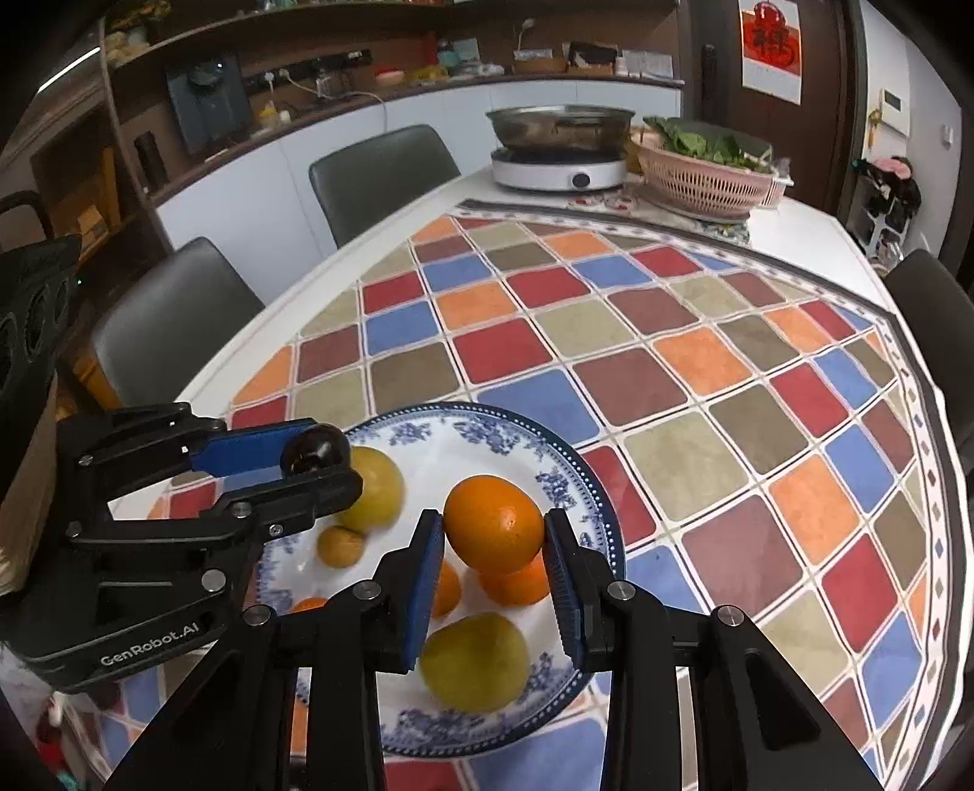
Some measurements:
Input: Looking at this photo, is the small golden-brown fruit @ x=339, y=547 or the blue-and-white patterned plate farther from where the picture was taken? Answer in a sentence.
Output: In terms of distance to the camera, between the small golden-brown fruit @ x=339, y=547 and the blue-and-white patterned plate the larger belongs to the blue-and-white patterned plate.
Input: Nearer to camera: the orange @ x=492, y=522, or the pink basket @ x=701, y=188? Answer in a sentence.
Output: Comparing the orange @ x=492, y=522 with the pink basket @ x=701, y=188, the nearer to the camera is the orange.
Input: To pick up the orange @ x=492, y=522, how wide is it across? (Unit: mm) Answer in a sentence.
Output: The orange @ x=492, y=522 measures 33 mm across.
